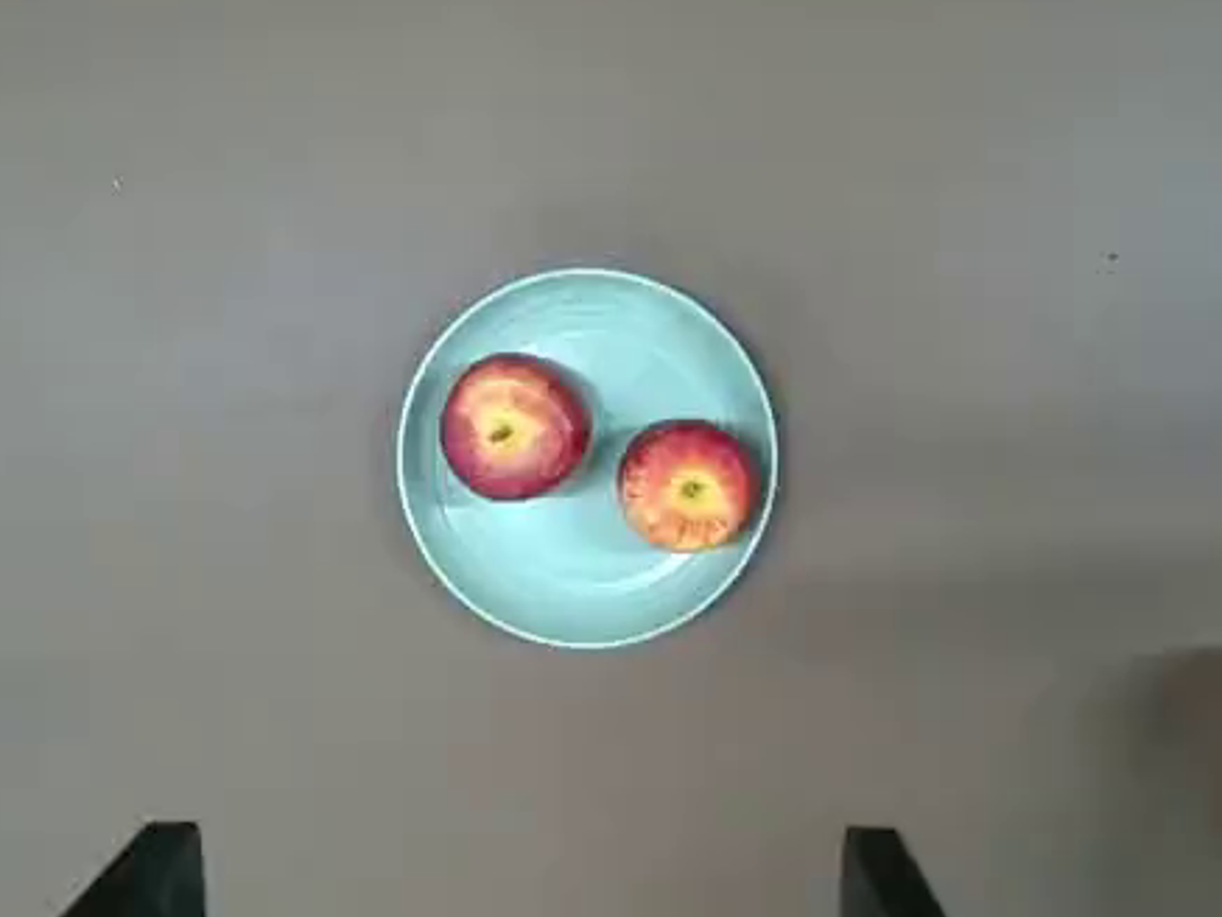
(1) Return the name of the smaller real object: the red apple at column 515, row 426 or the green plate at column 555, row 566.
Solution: The red apple
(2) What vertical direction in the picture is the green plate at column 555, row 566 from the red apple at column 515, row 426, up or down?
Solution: Down
